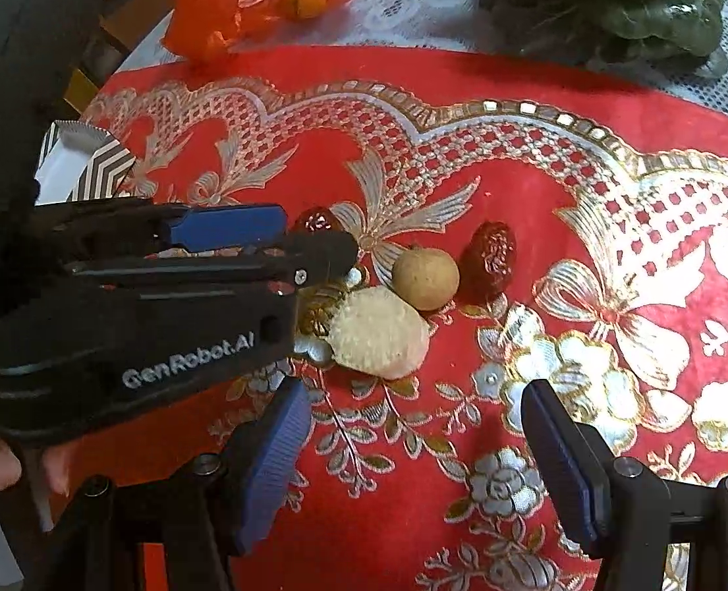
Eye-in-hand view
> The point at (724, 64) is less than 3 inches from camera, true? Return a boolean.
False
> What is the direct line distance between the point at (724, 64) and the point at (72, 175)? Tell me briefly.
Estimated: 22.2 inches.
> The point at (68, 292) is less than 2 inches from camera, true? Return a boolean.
False
